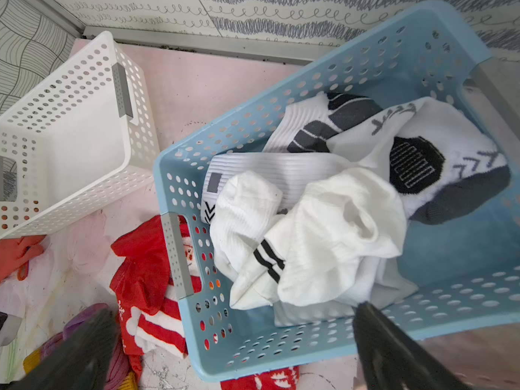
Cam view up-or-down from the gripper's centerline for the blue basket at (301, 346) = down
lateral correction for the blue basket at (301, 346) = right
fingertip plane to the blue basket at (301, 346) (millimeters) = 60
